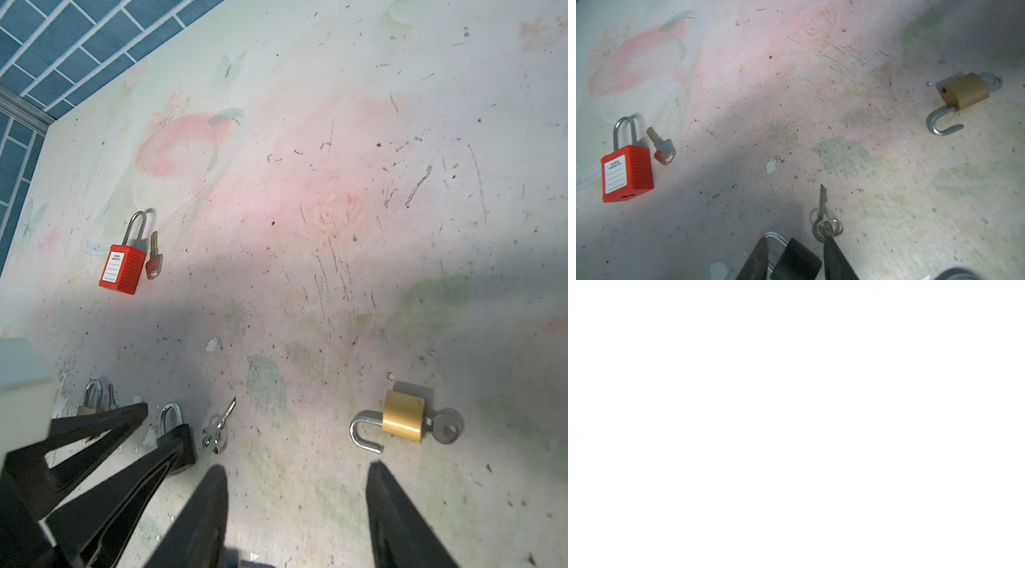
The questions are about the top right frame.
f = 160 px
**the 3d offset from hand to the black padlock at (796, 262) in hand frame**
Shift 0.1 inches right, 1.3 inches down and 0.4 inches forward.

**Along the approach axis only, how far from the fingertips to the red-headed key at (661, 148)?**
About 3.8 inches along the axis.

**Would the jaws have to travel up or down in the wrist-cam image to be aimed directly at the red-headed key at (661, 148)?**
Move the hand up.

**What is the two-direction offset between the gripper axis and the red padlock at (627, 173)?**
Go 6.5 inches left and 0.1 inches up.

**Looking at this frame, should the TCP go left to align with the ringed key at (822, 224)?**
no

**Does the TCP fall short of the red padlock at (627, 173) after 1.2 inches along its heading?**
yes

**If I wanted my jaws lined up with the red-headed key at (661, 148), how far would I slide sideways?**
Best guess: 5.7 inches left.

